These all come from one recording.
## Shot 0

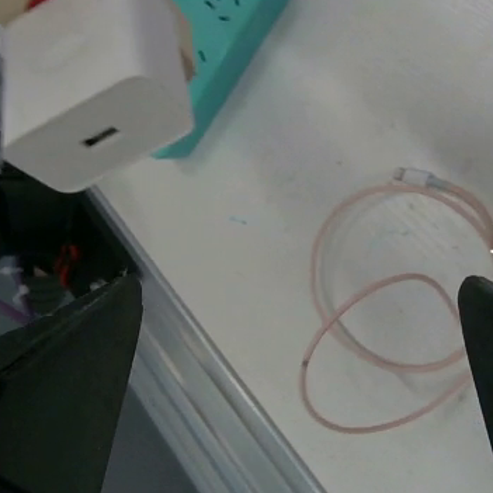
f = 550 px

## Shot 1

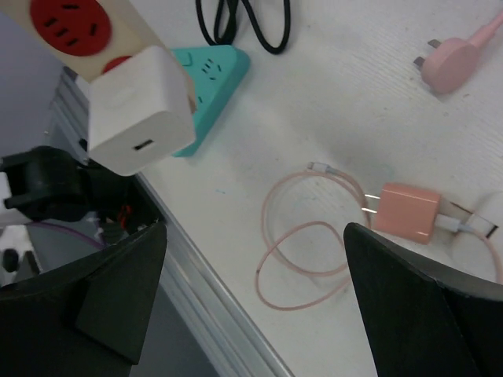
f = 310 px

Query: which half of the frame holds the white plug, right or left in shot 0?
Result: left
